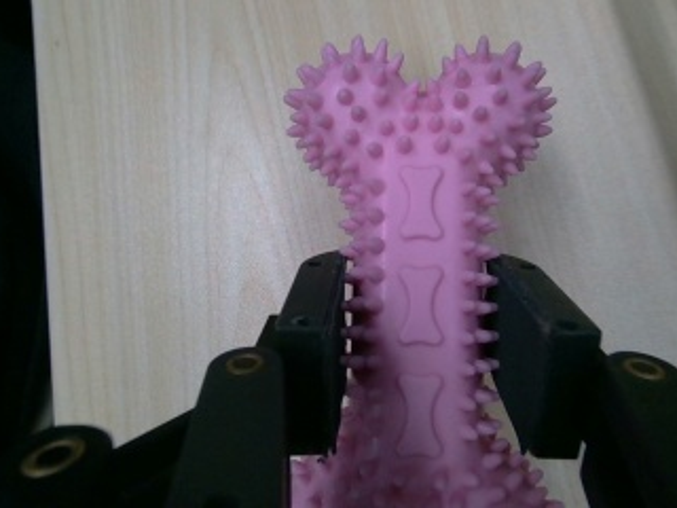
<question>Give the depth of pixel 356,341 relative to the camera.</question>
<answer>Around 0.079 m.</answer>
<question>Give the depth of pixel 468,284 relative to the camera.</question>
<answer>Around 0.076 m.</answer>
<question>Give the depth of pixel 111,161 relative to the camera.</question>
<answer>Around 0.162 m.</answer>
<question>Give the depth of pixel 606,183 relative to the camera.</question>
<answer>Around 0.129 m.</answer>
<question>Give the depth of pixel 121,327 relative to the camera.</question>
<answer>Around 0.150 m.</answer>
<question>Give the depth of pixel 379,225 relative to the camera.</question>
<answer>Around 0.079 m.</answer>
